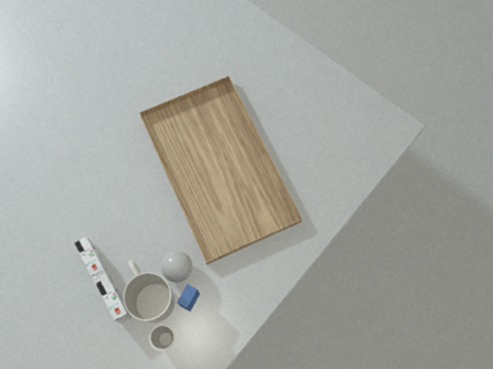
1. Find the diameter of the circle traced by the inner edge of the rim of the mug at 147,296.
76 mm
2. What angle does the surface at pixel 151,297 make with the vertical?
90°
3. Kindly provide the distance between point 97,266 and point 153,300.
117 mm
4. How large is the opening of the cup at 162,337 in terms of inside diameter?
38 mm
